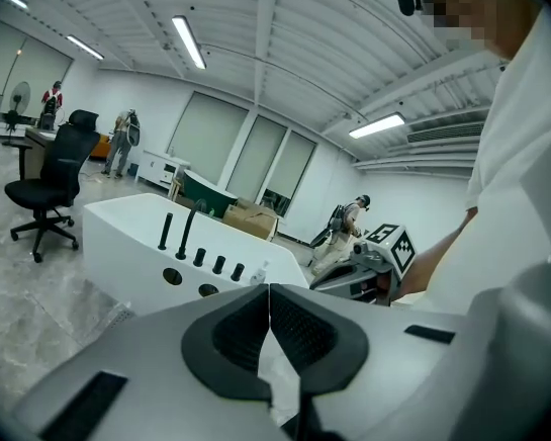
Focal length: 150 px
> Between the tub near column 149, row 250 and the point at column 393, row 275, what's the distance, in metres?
0.9 meters
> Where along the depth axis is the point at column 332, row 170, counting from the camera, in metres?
3.8 meters
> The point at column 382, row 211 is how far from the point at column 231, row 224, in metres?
3.1 meters
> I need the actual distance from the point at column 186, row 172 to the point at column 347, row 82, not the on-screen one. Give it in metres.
3.2 meters
